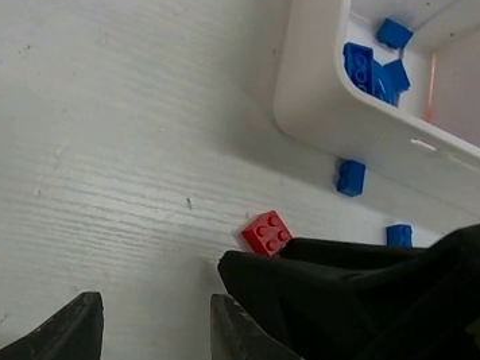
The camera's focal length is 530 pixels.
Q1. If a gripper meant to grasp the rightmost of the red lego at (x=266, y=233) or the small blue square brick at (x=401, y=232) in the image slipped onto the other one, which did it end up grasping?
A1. the red lego

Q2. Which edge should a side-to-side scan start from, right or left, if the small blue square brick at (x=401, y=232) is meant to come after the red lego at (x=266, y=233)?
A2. left

